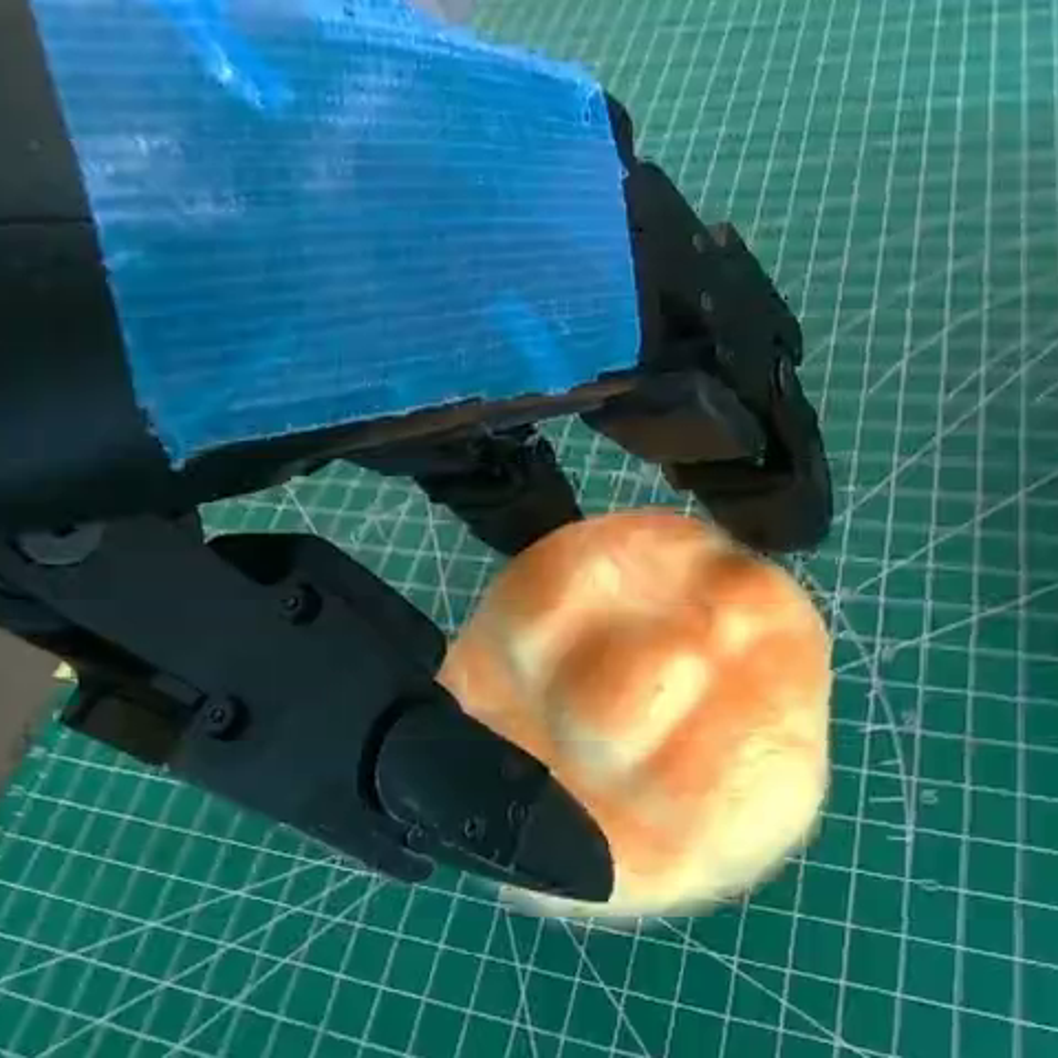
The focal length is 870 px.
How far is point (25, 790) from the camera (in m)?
0.21
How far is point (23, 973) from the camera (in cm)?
18.5
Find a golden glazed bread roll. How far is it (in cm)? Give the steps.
Location: (640, 651)
Edges: (587, 521), (718, 898)
Apparent size = √((718 − 587)² + (898 − 521)²) = 399 px
Actual size ≈ 6.9 cm
Depth = focal length × actual size ÷ apparent size = 870 × 6.9 ÷ 399 = 15.0 cm
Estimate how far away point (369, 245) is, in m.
0.07
